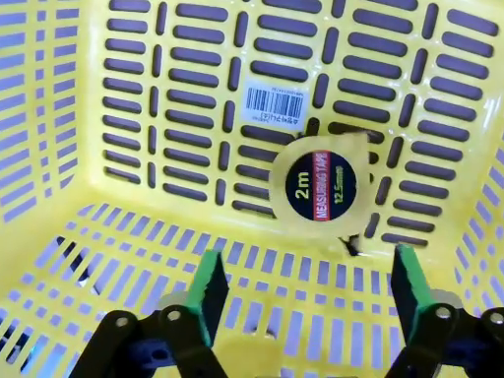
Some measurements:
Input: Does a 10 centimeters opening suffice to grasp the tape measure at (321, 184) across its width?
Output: yes
